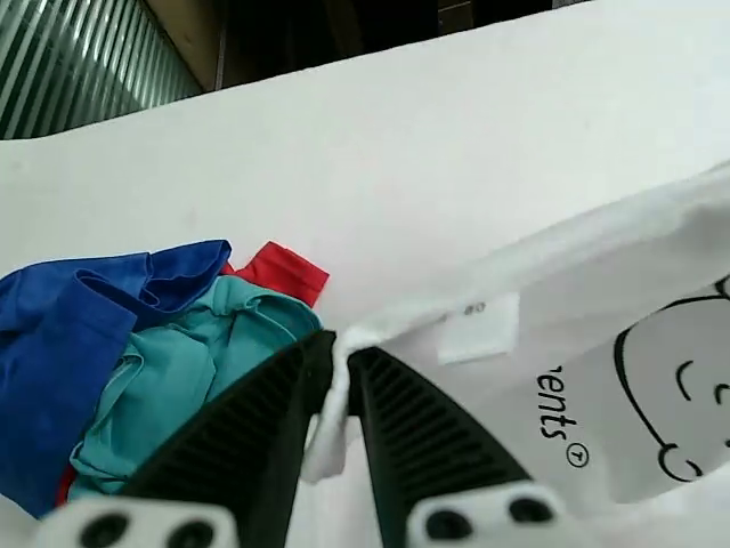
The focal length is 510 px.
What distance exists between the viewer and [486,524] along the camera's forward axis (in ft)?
0.230

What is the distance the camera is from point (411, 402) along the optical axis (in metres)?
0.103

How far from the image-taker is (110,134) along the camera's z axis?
0.556 metres

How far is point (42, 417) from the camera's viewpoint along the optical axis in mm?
312

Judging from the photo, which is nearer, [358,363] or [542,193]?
[358,363]

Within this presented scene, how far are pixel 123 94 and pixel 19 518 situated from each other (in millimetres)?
854

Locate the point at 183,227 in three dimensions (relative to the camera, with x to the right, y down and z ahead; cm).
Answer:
(-16.5, -4.2, 47.0)

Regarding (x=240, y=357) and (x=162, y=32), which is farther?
(x=162, y=32)

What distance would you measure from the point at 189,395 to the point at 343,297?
0.131 metres

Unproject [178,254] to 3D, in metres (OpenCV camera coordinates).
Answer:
(-0.150, -0.016, 0.416)

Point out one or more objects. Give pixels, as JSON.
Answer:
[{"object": "white shirt", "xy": [593, 344]}]

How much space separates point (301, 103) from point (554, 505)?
49.3cm

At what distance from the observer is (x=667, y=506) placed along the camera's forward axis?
29.1 centimetres

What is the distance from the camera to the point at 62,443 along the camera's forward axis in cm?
31.1

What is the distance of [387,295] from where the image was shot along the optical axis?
39.2 centimetres

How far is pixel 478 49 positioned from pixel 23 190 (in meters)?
0.488

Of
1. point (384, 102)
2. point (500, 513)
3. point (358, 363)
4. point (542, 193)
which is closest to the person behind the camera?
point (500, 513)

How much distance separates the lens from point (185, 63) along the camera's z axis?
1.279 meters
